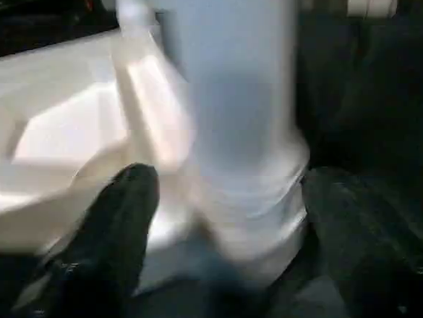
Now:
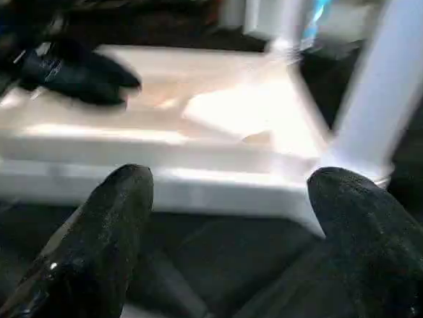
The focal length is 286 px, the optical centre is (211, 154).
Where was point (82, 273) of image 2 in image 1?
on the gripper
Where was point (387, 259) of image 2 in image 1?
on the gripper
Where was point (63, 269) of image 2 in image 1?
on the gripper
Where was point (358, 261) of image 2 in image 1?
on the gripper
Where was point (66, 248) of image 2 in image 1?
on the gripper
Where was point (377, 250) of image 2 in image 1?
on the gripper
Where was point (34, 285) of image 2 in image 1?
on the gripper
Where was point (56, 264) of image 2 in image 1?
on the gripper
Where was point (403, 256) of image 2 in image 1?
on the gripper
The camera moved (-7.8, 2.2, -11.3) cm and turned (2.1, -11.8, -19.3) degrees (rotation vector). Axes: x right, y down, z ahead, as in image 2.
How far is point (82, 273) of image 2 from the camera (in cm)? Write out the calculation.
Match in image 1: it moves with the camera, so can't triangulate
Depth ≈ 5.9 cm
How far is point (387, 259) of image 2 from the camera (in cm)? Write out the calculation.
Match in image 1: it moves with the camera, so can't triangulate
Depth ≈ 6.8 cm
